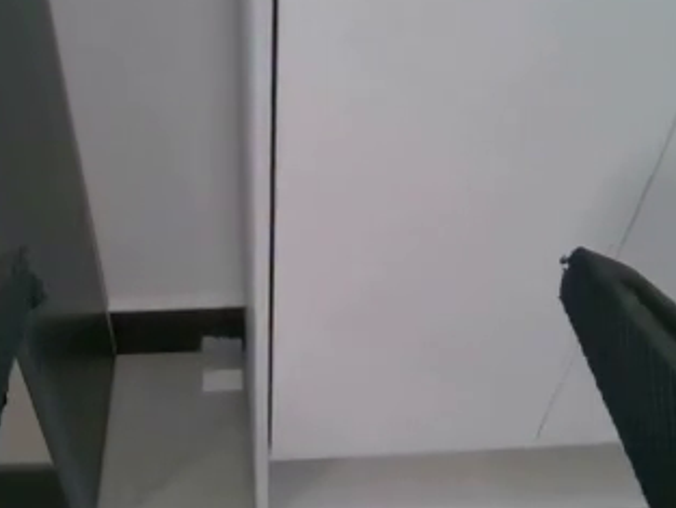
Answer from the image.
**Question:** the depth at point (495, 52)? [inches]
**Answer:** 16.2 inches or so.

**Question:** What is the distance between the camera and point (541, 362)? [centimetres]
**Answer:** That's 59.0 centimetres.

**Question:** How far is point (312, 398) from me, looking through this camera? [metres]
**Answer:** Looks like 0.574 metres.

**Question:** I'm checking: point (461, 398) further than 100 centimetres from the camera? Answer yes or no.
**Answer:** No.

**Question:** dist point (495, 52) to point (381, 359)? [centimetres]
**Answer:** Best guess: 24.8 centimetres.

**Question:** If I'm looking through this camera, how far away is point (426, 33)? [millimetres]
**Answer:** 397 millimetres, roughly.

